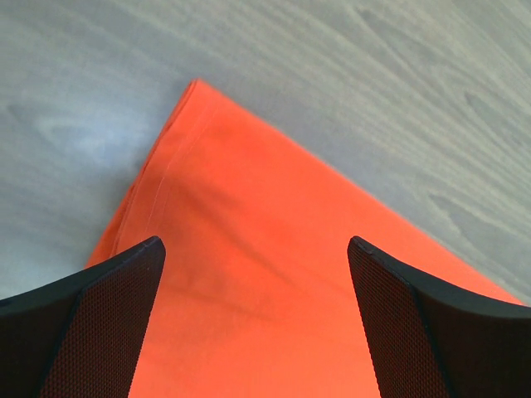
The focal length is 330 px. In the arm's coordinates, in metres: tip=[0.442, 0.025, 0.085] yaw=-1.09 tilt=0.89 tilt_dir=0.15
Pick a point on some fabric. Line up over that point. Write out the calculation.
Fabric: pixel (255, 315)
Going straight down, the gripper lands at: (221, 227)
Error right in the image ≈ 0.023 m
Error up in the image ≈ -0.063 m
Image right, in the arm's axes = (cos(yaw), sin(yaw)) = (cos(-1.09), sin(-1.09)) = (0.462, -0.887)
Image up, in the arm's axes = (-sin(yaw), cos(yaw)) = (0.887, 0.462)
Move = error right * image right + error up * image up = 0.023 * (0.462, -0.887) + (-0.063) * (0.887, 0.462) = (-0.045, -0.050) m
New position = tip + move = (0.442, 0.025) + (-0.045, -0.050) = (0.397, -0.025) m
Distance to move = sqrt((-0.045)^2 + (-0.050)^2) = 0.067 m
Lined up already (within 0.02 m)? 0.067 >= 0.02, so no
